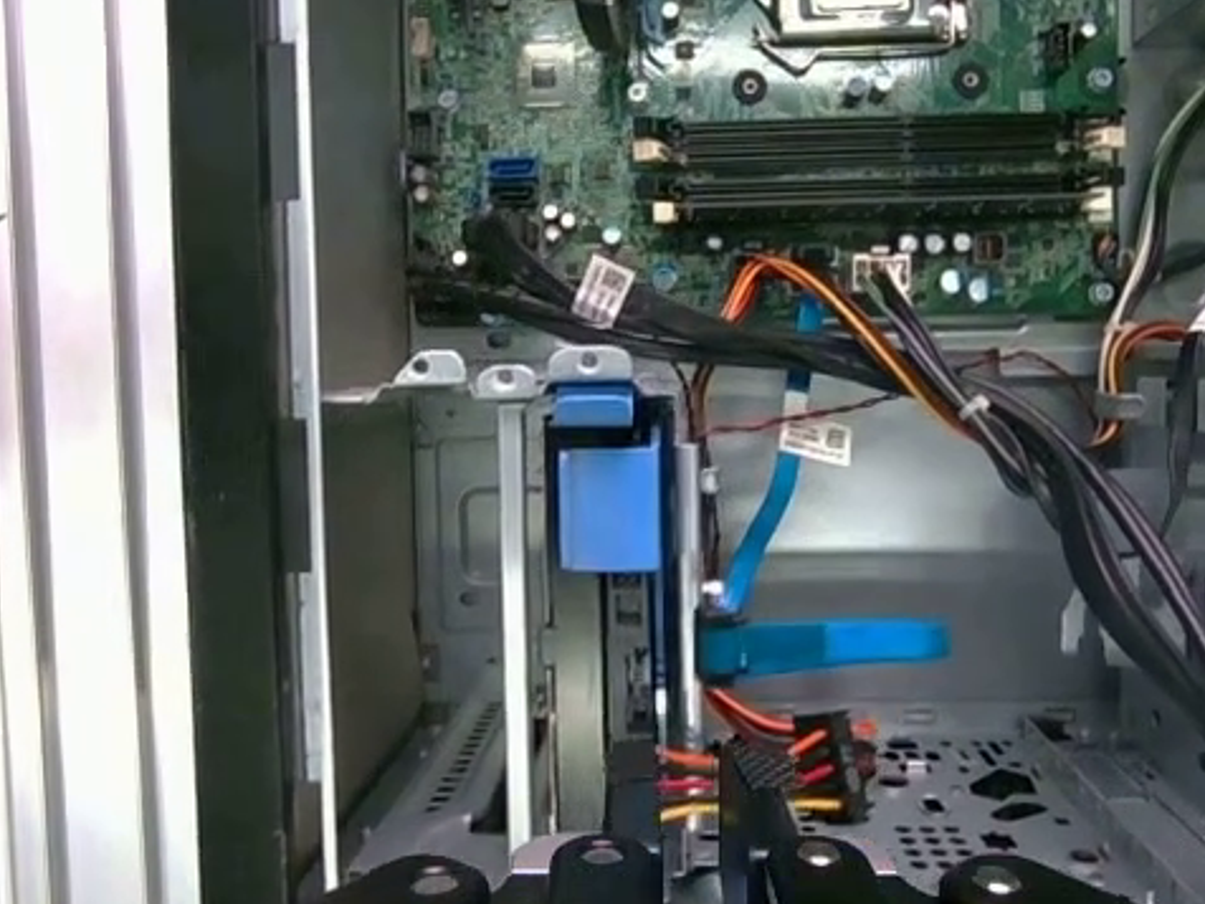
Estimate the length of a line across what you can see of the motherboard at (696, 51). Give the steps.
Real size ≈ 24.5 cm
Edges: (406, 51), (1117, 51)
Apparent size = 1117 - 406 = 711 px
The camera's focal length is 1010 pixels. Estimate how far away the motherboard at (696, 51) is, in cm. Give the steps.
Distance = focal length * real size / apparent size = 1010 * 24.5 / 711 = 34.8 cm
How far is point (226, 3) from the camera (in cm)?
19.8
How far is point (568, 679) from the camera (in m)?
0.22
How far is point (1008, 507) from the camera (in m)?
0.37
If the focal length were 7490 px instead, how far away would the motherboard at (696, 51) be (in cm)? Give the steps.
Distance = focal length * real size / apparent size = 7490 * 24.5 / 711 = 258.1 cm
